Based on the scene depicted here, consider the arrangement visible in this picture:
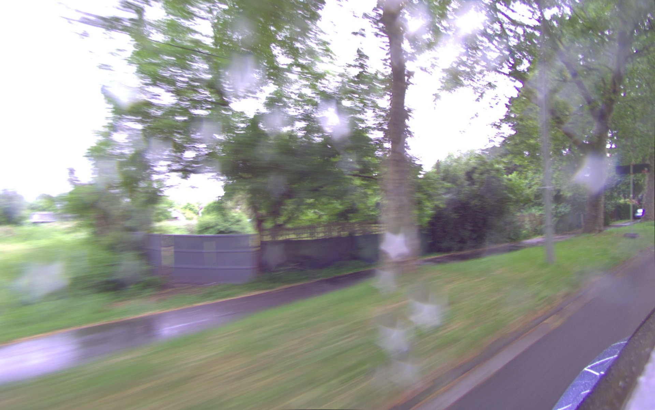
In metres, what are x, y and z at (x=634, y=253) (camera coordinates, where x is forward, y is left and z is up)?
(9.30, -8.56, -1.39)

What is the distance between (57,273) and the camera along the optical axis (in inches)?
387

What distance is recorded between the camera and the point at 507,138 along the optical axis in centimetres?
1702

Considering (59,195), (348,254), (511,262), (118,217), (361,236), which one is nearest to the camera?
(511,262)

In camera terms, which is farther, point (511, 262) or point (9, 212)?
point (9, 212)

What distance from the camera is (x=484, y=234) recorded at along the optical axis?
19.3 metres

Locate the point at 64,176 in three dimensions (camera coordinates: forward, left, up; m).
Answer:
(14.71, 11.21, 1.05)

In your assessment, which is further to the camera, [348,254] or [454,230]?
[454,230]

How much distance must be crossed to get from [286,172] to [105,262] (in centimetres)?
617

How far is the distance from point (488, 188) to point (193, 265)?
48.8 feet

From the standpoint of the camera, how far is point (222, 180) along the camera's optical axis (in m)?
10.6

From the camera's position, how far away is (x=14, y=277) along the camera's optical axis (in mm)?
9975

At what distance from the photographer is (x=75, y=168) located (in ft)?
48.2

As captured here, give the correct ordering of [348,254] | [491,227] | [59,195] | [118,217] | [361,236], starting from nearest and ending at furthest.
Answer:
1. [59,195]
2. [348,254]
3. [361,236]
4. [118,217]
5. [491,227]

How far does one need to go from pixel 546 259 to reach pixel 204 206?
6271 centimetres

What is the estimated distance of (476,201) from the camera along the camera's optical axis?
1670 cm

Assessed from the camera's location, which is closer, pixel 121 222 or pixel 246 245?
pixel 246 245

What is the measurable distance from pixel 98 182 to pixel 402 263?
41.4 ft

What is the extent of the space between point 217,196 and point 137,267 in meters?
4.02

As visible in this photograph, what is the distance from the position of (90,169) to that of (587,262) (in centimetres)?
1486

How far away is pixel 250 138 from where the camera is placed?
35.7 ft

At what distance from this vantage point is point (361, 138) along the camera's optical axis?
12250 mm

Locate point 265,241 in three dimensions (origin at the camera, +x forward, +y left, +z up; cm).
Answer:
(1270, 216, -144)
